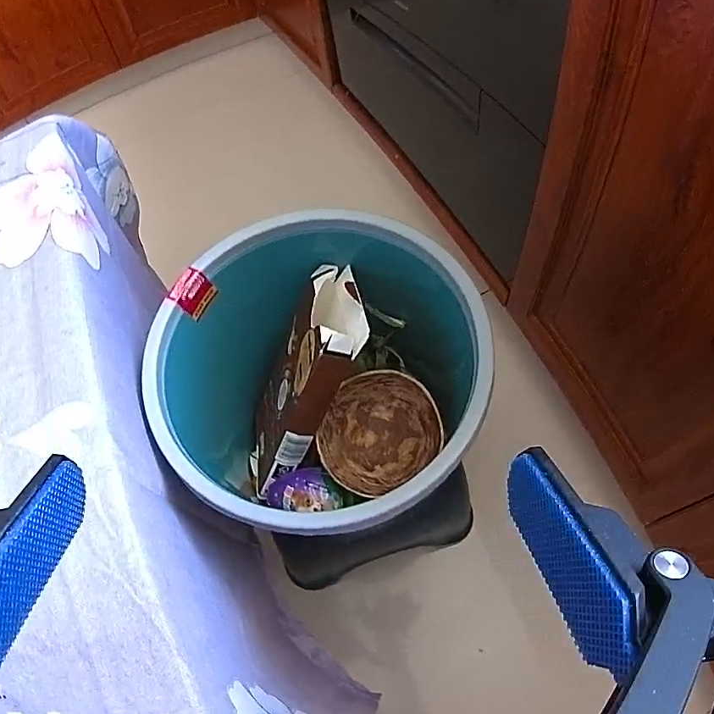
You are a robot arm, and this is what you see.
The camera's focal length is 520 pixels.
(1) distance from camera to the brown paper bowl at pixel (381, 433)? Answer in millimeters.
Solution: 428 mm
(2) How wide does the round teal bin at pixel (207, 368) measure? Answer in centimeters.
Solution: 23.1 cm
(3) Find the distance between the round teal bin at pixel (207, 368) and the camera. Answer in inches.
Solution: 17.1 in
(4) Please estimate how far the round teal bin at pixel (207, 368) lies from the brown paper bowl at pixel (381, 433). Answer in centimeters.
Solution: 15.7 cm
